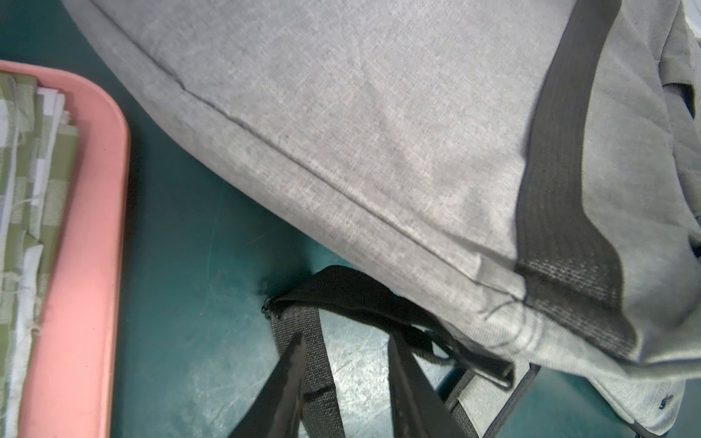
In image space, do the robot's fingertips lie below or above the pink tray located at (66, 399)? In the image, the robot's fingertips are above the pink tray located at (66, 399).
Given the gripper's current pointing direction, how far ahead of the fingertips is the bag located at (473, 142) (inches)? Looks like 1.9in.
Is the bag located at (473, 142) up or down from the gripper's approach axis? Move the gripper up.
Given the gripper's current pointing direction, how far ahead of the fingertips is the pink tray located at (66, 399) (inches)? Looks like 0.5in.
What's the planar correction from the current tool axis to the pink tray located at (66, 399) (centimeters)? It's 14.8cm to the left and 5.2cm down.
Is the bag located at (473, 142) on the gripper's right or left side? Looks like right.
